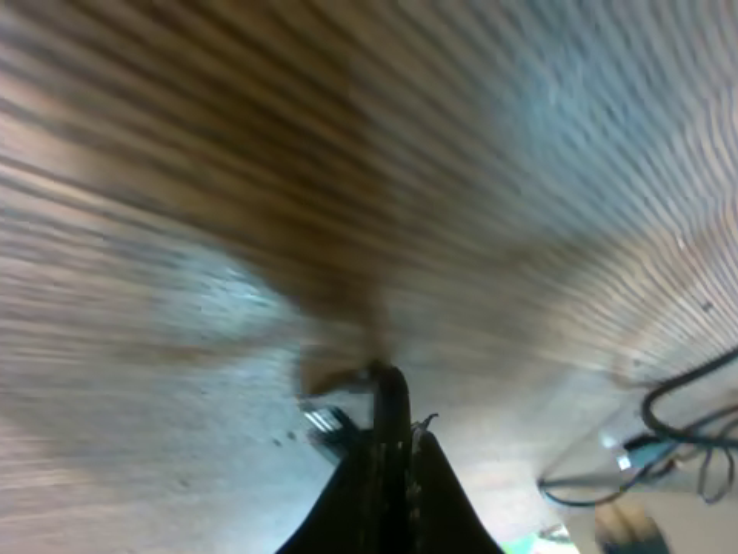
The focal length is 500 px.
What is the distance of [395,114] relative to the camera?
6.3 cm

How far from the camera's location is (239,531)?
0.581ft

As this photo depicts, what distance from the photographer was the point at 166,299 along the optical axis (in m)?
0.07

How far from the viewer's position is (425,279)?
0.10 metres

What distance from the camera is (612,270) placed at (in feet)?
0.40

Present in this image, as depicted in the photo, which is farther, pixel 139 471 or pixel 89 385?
pixel 139 471

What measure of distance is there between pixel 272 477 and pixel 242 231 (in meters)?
0.10

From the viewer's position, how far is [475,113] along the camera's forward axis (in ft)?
0.22

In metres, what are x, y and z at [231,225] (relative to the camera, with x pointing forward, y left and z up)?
(0.068, 0.018, 0.007)

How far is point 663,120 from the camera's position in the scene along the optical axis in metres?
0.08

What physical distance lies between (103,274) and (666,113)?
0.299 feet

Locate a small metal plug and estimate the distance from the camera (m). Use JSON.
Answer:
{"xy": [325, 425], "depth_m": 0.132}

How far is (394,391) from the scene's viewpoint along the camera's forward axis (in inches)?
4.14

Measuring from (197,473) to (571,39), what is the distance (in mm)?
123

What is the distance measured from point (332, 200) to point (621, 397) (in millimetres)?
223

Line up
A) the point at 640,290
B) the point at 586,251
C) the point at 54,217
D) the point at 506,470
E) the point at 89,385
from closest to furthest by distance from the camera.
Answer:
1. the point at 54,217
2. the point at 89,385
3. the point at 586,251
4. the point at 640,290
5. the point at 506,470

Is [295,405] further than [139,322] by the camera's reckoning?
Yes

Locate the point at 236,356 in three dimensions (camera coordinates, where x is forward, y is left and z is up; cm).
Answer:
(9.3, 2.4, -1.4)
